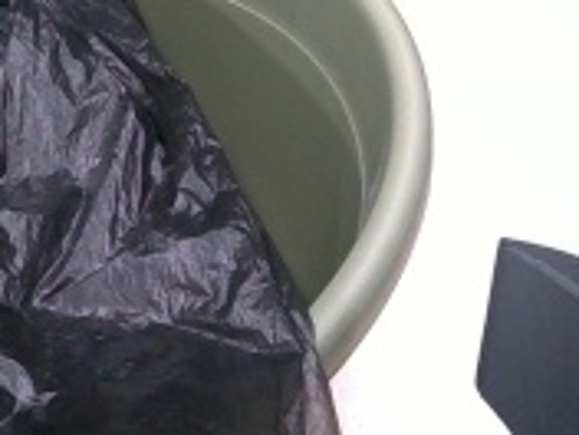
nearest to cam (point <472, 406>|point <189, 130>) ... point <189, 130>
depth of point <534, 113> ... 44.9 cm
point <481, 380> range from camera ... 10.3 cm
